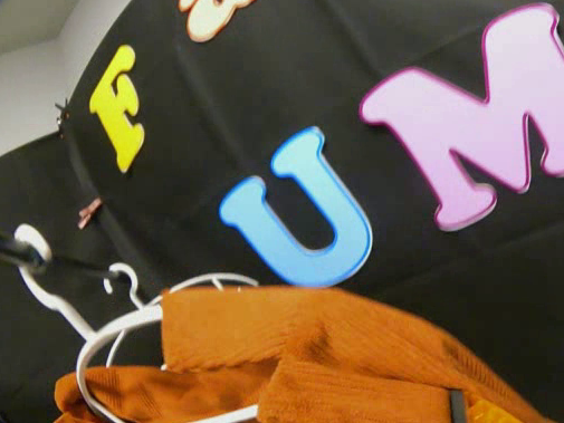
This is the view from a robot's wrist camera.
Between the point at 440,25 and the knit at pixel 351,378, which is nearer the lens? knit at pixel 351,378
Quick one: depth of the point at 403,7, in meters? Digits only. 0.463
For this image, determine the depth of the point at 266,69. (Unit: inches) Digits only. 25.1
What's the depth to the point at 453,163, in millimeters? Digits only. 500
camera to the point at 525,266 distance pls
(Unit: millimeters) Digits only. 488
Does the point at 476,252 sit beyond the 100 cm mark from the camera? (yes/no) no
